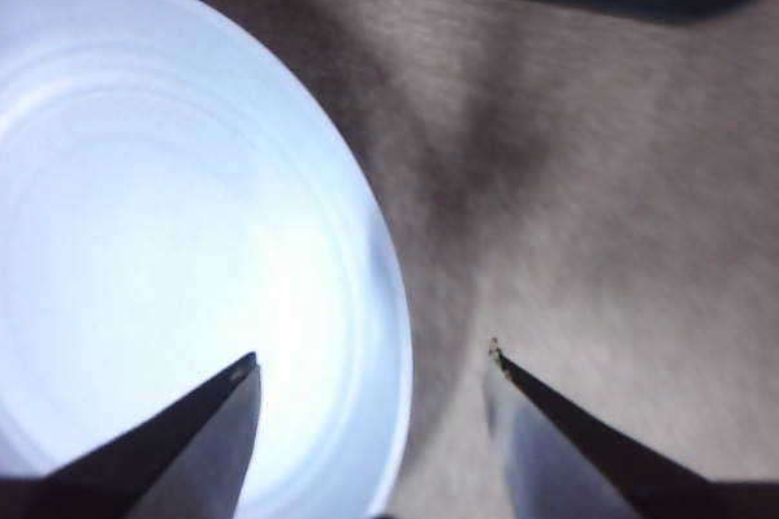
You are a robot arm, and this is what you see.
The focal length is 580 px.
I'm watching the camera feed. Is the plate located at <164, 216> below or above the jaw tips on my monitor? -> Above.
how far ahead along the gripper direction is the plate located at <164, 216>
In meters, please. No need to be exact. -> About 0.06 meters.
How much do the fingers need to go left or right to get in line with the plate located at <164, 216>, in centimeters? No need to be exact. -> Left by 7 centimeters.
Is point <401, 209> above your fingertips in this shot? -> Yes.
